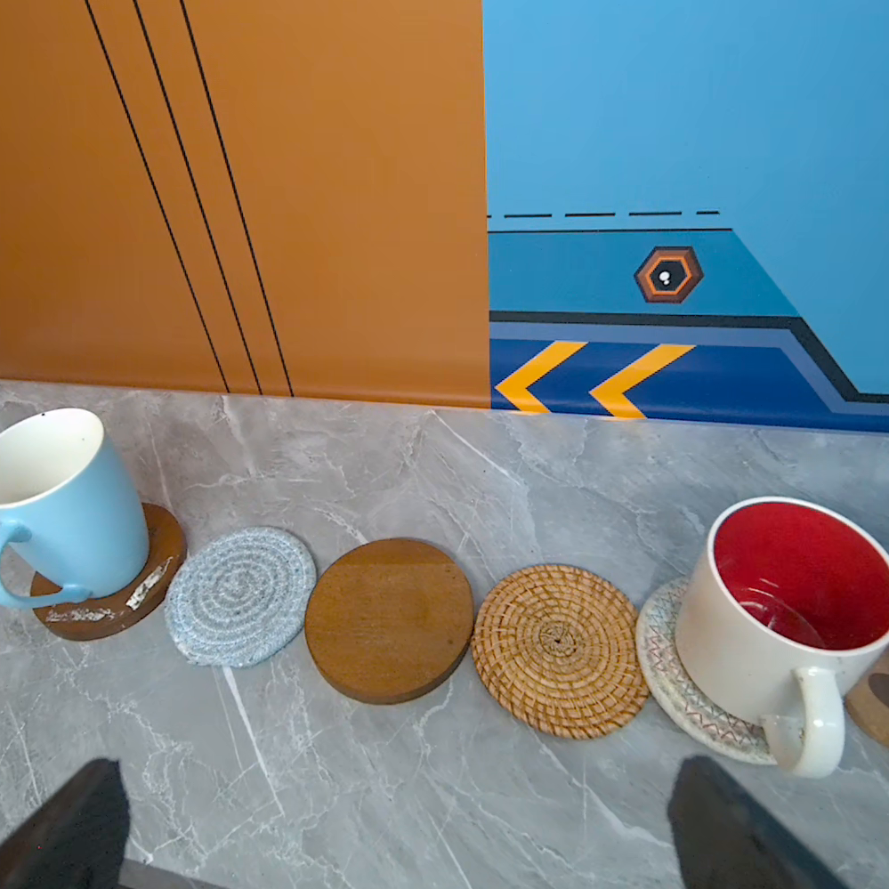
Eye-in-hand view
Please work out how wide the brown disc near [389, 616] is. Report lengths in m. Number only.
0.108
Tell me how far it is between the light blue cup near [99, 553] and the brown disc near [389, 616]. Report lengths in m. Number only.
0.190
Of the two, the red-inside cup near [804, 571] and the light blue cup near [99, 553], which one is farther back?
light blue cup
